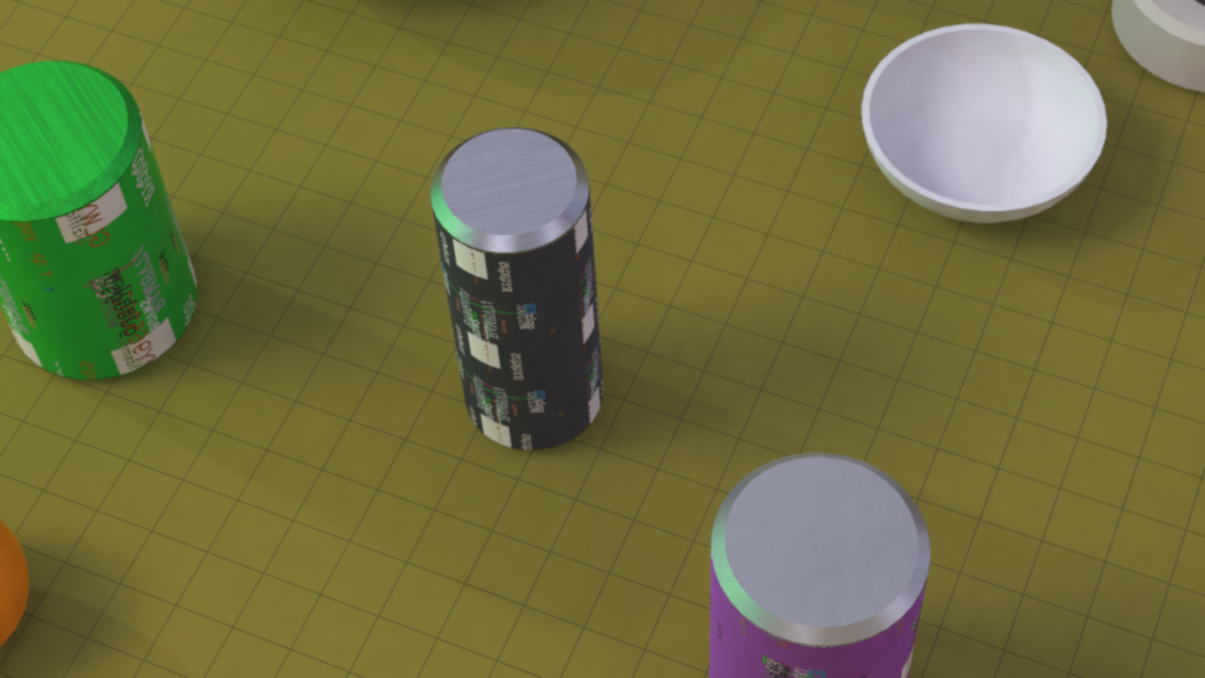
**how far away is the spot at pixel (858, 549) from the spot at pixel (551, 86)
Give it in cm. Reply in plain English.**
The distance of the spot at pixel (551, 86) from the spot at pixel (858, 549) is about 33.1 cm.

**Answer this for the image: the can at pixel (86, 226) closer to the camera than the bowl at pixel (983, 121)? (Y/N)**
Y

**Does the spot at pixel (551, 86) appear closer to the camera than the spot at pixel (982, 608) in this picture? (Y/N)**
N

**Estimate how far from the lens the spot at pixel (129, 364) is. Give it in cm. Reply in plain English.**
In camera coordinates, the spot at pixel (129, 364) has a depth of 81.5 cm.

